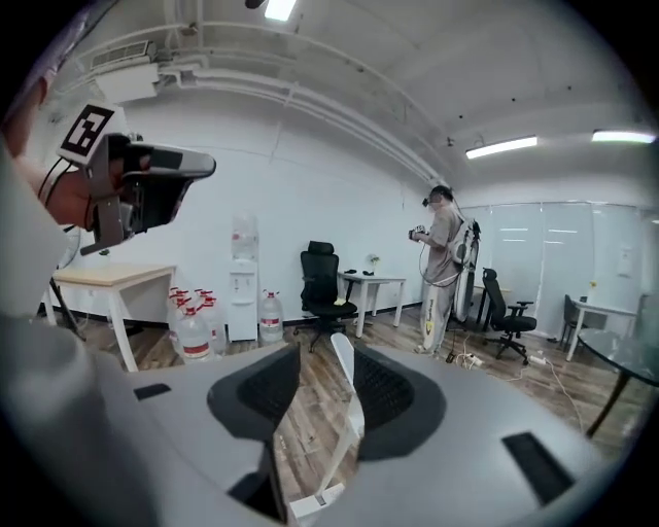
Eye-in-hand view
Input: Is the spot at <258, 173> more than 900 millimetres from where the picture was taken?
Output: yes
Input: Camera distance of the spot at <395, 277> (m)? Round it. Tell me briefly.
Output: From the viewpoint of this photo, the spot at <395, 277> is 2.02 metres away.
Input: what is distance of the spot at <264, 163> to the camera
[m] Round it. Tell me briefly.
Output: The z-distance from the camera to the spot at <264, 163> is 1.56 metres.
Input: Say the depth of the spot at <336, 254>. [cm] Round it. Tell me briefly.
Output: From the lens, the spot at <336, 254> is about 202 centimetres away.
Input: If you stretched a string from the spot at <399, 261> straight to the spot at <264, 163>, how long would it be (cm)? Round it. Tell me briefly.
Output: The 3D distance between the spot at <399, 261> and the spot at <264, 163> comes to 266 centimetres.
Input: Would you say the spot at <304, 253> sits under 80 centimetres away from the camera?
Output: no
